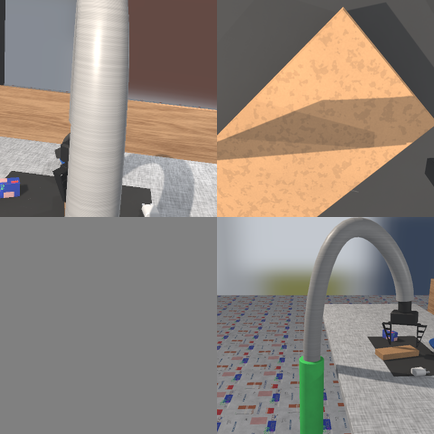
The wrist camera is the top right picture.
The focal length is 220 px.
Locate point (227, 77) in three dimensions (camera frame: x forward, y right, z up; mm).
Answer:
(110, -49, 15)

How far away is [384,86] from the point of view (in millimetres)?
92

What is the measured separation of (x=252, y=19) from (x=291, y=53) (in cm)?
2.3

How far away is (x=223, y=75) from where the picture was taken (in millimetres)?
110

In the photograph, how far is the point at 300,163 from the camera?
0.101 metres

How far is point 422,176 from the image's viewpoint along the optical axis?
0.441 ft

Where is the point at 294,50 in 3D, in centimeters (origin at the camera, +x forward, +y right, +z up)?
(10.8, -1.5, 2.8)

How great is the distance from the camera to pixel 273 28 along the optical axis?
0.342 ft

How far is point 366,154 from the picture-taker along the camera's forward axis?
0.101 m

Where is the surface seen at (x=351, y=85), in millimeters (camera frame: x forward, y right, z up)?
(91, 11, 9)

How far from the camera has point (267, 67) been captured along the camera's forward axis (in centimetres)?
11.0

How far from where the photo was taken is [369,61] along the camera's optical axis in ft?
0.289

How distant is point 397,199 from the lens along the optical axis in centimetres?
13.9
